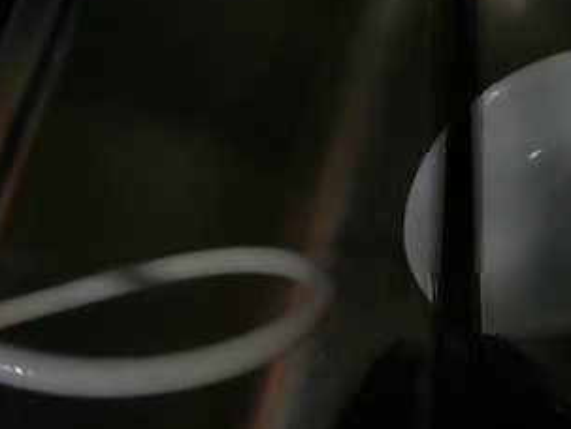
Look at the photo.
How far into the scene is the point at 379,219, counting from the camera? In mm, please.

389

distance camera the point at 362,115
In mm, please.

427

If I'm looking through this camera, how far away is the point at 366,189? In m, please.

0.402

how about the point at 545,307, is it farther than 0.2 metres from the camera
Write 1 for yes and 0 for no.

1

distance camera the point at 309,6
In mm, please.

466

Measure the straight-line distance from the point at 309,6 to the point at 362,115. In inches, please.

3.3

